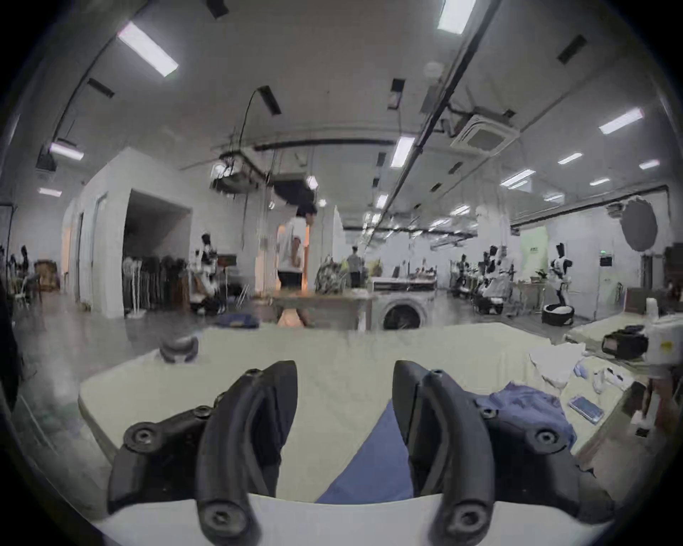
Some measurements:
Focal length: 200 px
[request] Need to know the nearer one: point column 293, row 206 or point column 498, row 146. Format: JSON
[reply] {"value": "point column 498, row 146"}
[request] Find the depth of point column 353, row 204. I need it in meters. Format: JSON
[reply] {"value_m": 8.64}
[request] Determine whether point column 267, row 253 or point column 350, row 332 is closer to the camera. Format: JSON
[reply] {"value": "point column 350, row 332"}
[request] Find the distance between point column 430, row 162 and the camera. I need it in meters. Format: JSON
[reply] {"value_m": 6.74}
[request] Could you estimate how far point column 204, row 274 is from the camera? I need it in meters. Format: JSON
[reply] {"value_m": 3.29}
